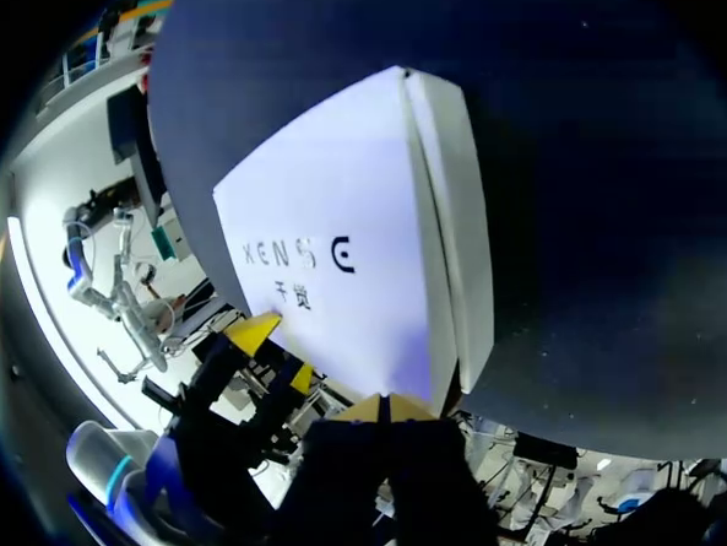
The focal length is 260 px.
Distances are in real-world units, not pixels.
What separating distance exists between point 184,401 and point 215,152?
259 millimetres

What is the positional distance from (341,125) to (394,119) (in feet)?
0.07

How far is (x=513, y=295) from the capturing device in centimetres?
11.7

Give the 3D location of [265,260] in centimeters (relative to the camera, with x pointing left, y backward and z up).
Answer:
(6.3, -15.7, 0.9)

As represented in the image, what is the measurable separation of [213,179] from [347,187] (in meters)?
0.28

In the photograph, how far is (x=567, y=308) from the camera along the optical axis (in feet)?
0.32

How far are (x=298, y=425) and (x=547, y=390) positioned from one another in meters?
3.91

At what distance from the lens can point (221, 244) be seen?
0.37m

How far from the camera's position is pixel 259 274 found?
0.17 meters

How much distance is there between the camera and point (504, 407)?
0.535ft

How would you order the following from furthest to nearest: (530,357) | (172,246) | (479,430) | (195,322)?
(172,246) > (195,322) > (479,430) > (530,357)

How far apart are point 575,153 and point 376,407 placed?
129 mm

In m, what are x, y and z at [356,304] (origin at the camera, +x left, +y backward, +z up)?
(0.003, -0.110, -0.014)

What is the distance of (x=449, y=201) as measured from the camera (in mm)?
76

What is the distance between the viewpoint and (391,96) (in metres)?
0.07

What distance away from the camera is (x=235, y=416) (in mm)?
2910

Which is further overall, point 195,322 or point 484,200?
point 195,322

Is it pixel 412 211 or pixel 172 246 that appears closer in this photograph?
pixel 412 211

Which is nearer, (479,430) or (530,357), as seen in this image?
(530,357)

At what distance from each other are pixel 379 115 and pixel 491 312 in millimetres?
102

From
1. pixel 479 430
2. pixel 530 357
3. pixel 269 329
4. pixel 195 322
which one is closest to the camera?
pixel 530 357

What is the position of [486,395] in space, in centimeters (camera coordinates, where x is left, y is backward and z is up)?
(-9.7, -17.0, -9.6)

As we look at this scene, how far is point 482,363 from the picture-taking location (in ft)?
0.39
